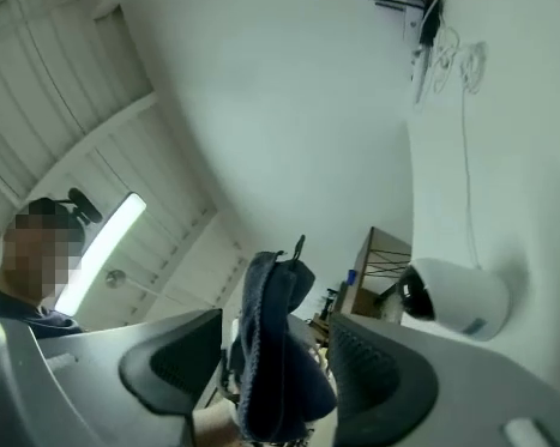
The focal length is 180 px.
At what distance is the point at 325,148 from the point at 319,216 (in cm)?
68.3

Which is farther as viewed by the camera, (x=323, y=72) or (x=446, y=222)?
(x=323, y=72)

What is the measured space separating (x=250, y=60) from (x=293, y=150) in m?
0.615

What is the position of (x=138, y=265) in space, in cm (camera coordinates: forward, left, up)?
(168.2, 158.4, -46.6)

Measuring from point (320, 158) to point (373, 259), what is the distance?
1.117 m

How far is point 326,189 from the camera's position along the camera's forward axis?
1.324 meters

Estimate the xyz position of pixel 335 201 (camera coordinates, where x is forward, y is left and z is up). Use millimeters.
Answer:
(1380, -436, 172)

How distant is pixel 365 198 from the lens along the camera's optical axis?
1.214 m

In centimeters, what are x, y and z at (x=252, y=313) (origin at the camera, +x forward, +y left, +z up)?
(9.3, 1.5, -5.0)

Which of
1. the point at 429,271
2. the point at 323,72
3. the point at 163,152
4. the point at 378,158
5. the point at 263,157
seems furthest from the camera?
the point at 163,152

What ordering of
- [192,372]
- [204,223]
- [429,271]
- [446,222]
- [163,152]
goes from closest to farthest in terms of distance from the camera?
[192,372], [429,271], [446,222], [163,152], [204,223]

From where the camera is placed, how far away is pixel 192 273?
2562mm

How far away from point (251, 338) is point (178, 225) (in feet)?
7.791

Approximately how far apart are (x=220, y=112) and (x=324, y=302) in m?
3.907

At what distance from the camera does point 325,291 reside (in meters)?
3.156

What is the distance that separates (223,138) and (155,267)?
1720mm

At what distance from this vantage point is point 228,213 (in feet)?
8.050

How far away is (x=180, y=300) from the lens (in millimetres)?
2434

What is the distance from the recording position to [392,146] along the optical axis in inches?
33.50

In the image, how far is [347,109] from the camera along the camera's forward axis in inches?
32.29

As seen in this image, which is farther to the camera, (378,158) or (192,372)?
(378,158)

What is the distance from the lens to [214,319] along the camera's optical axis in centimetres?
9.7

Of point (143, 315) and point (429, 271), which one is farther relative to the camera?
point (143, 315)
